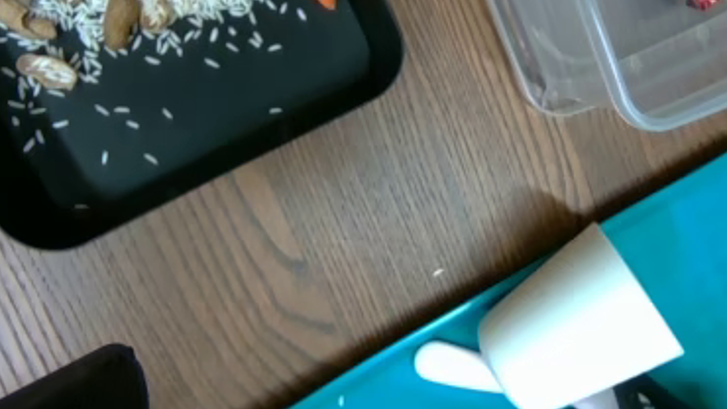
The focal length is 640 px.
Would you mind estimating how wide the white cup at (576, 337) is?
Measured across, the white cup at (576, 337) comes to 8.6 centimeters.

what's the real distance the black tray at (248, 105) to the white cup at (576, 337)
A straight line from the black tray at (248, 105) to the white cup at (576, 337) would be 19.7 centimeters long.

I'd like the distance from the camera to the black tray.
The distance from the camera to the black tray is 31.6 centimeters.

